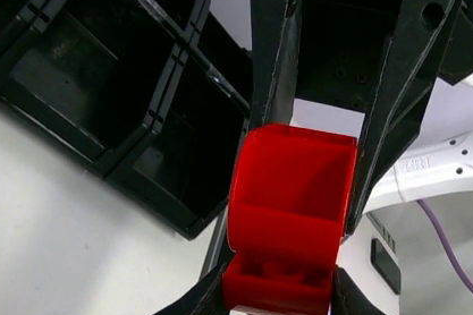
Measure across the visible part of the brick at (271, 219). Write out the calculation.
Actual size: about 3.2 cm
Endpoints: (227, 212), (343, 233)
Size in pixels = sqrt((343 - 227)^2 + (233 - 212)^2) = 118 px
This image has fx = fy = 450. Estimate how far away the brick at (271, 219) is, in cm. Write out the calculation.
Distance = focal length * actual size / size in pixels = 450 * 3.2 / 118 = 12.2 cm
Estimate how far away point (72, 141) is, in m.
0.39
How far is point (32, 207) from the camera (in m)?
0.37
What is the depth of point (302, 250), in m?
0.12
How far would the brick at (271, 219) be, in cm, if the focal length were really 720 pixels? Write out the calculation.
Distance = focal length * actual size / size in pixels = 720 * 3.2 / 118 = 19.5 cm
